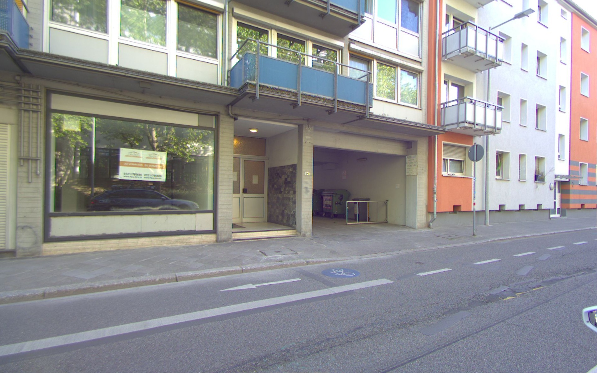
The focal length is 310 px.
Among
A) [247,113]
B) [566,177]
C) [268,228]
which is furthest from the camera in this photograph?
[566,177]

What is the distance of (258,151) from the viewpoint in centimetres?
1157

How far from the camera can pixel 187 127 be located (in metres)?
8.20

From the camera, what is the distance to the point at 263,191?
11.5 metres

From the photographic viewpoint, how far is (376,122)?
1021cm

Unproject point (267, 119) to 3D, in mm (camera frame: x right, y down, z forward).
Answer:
(-979, -1994, 9126)

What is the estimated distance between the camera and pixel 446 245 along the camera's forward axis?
29.4ft

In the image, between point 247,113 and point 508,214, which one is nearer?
point 247,113

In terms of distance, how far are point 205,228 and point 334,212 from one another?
9.33m

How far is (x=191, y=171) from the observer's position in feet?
35.6

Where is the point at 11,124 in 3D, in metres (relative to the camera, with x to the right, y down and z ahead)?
(-5.80, -1.24, 6.14)

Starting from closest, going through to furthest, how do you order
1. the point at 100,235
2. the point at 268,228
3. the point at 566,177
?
1. the point at 100,235
2. the point at 268,228
3. the point at 566,177

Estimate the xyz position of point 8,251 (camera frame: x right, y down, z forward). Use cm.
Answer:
(-582, 121, 610)

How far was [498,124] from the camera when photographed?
14834 millimetres

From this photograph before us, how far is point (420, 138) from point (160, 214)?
9837 mm

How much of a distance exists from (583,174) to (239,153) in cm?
2268

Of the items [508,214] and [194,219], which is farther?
[508,214]

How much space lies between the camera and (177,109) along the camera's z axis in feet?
25.2

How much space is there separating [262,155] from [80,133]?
6576mm

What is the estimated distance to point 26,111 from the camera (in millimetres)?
6158

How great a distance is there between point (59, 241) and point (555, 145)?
24.3 m

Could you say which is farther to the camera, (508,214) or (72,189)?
(508,214)

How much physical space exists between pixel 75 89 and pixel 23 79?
0.84 meters
